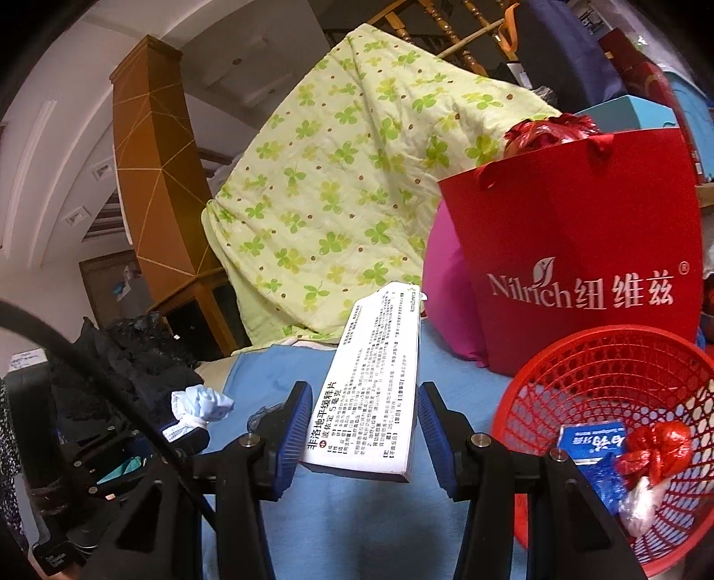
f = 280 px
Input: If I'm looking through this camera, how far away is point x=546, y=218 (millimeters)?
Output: about 212 millimeters
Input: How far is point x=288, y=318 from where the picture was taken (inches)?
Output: about 45.4 inches
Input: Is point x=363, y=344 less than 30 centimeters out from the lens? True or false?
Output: true
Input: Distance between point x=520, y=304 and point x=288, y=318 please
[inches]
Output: about 39.0 inches
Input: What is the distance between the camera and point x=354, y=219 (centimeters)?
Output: about 106.7 centimeters
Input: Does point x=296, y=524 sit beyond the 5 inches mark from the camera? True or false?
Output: true
